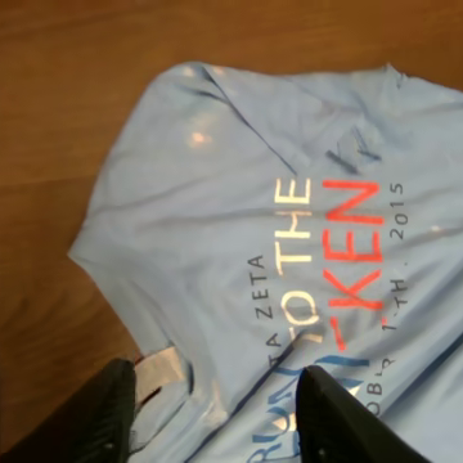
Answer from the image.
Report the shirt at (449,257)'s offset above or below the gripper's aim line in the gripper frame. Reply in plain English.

In the end effector's frame, the vertical correction needed to align with the shirt at (449,257) is 13.1 centimetres down.

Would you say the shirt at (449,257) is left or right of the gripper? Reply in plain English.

With the gripper as reference, the shirt at (449,257) sits to the right.

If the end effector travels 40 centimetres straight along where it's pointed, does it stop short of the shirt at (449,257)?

No.

